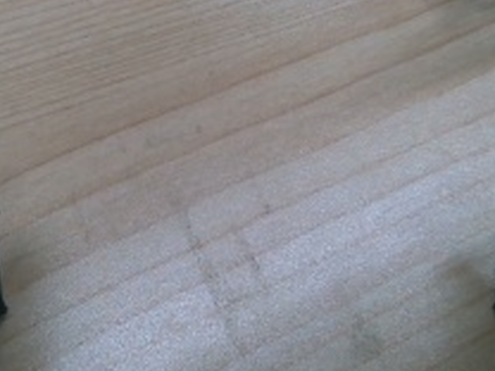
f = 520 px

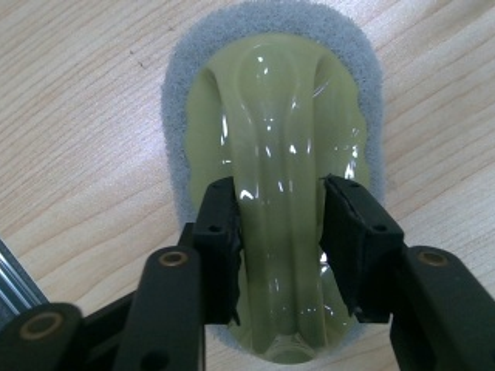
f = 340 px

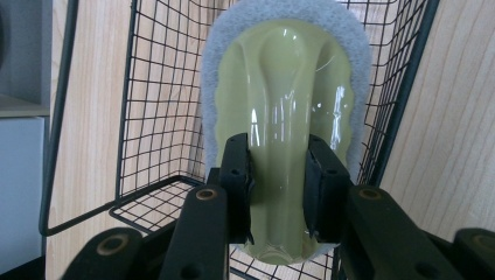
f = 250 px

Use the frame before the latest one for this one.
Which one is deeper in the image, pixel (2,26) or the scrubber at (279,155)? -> pixel (2,26)
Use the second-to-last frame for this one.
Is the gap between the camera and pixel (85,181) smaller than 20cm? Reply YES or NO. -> YES
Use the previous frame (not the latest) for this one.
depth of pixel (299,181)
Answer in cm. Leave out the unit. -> 8.9
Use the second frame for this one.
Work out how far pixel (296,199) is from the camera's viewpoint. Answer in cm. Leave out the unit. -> 9.0
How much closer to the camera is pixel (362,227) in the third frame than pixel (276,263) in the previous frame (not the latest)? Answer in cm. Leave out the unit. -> 3.0
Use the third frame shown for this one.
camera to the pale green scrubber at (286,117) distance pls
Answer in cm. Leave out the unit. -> 8.7
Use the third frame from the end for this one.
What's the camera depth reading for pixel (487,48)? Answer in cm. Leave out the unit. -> 12.9
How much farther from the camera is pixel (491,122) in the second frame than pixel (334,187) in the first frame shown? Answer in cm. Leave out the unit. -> 2.3
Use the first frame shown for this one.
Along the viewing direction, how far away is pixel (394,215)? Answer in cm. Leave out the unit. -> 10.7
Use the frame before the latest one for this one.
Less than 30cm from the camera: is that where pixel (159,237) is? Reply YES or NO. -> YES
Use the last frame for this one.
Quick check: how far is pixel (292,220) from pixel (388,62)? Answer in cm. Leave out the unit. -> 13.4
